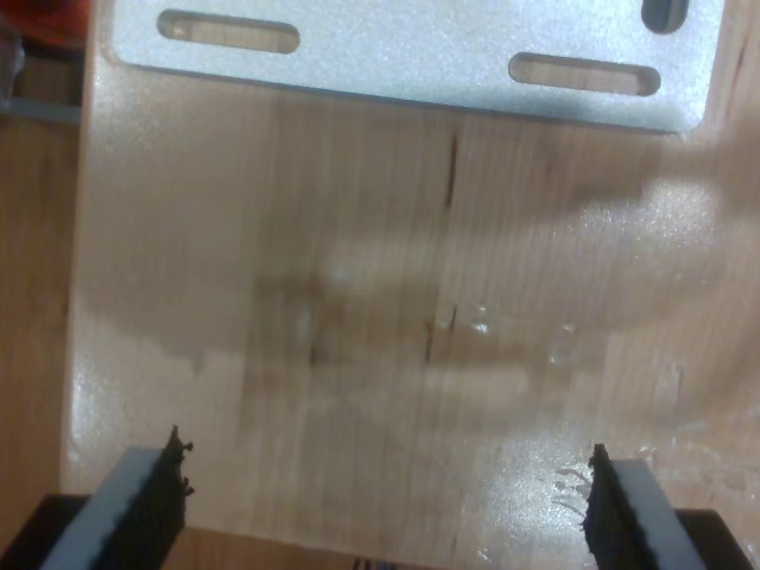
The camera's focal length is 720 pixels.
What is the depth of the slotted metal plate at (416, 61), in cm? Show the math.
Actual size: about 12.6 cm
Edge pixels: (144, 66), (713, 66)
Apparent size = 713 - 144 = 569 px
Depth = focal length * actual size / apparent size = 720 * 12.6 / 569 = 15.9 cm
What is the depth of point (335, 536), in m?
0.184
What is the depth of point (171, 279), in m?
0.176
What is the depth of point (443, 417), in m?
0.177
